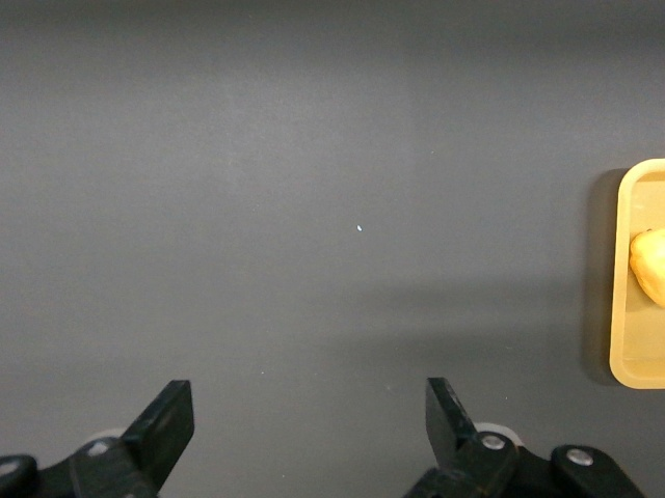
Prompt: Can you tell me the distance from the gripper's fingers to the apple, in inches? Leave out the unit.
Response: 17.4

